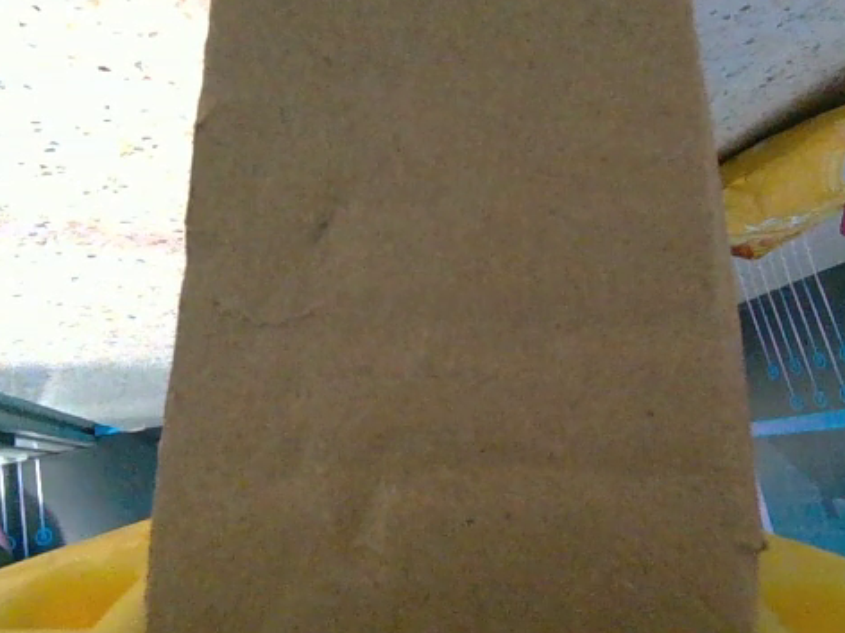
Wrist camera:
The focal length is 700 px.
[request] Figure out if the end effector must move up or down in its own image frame to point at the paper box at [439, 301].
[reply] up
[request] How far from the camera would you say the paper box is?
[reply] 2.3 inches
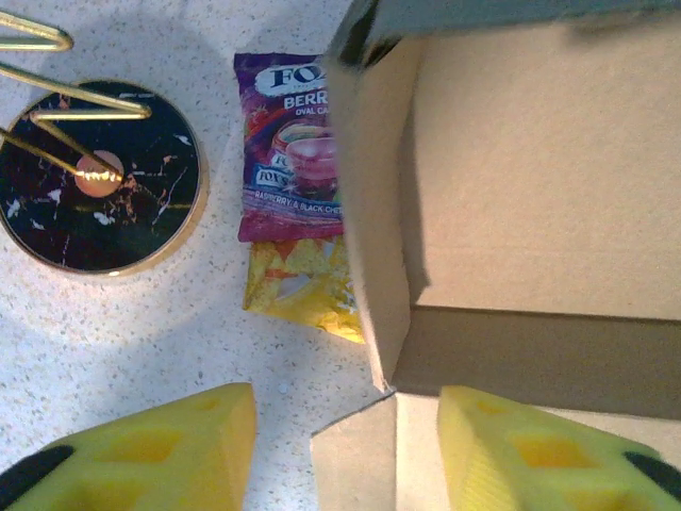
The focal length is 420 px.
[request] How far from the camera would you say the purple snack packet at [293, 149] is?
[reply] 12.0 inches
